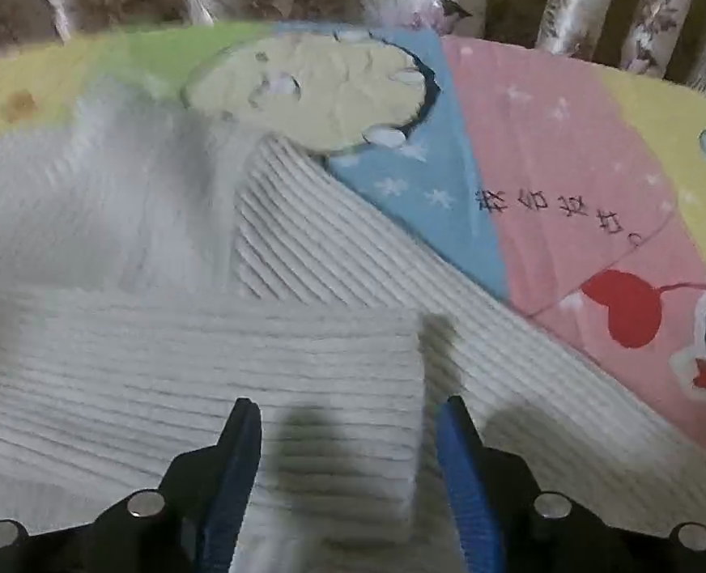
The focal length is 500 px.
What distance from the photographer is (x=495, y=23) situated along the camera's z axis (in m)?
0.47

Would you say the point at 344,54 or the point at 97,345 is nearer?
the point at 97,345

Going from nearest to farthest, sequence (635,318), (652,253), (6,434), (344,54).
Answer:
(6,434) < (635,318) < (652,253) < (344,54)

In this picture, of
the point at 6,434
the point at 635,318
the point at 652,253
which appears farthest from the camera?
the point at 652,253

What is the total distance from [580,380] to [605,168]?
0.14 meters

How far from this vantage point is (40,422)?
0.14 m

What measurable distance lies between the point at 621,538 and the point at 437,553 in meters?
0.06

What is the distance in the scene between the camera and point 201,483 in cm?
8.3

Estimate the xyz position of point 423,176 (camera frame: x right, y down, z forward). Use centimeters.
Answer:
(3.2, -5.0, 22.3)

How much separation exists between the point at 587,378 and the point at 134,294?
0.16 metres

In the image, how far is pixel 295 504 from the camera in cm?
12.2

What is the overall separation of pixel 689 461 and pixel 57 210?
270 millimetres

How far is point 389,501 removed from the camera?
0.12 meters

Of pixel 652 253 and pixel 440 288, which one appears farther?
pixel 652 253

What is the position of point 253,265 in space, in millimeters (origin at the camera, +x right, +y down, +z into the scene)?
(-35, -7, 174)

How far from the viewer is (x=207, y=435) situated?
137 millimetres

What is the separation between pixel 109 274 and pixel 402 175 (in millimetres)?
133

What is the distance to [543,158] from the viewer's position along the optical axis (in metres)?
0.24

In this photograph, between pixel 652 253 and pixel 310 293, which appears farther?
pixel 652 253

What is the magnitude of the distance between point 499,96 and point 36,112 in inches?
11.17

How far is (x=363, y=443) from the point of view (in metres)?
0.13

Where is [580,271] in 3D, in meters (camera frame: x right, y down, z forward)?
(0.096, -0.006, 0.195)

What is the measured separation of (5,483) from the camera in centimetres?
12.2
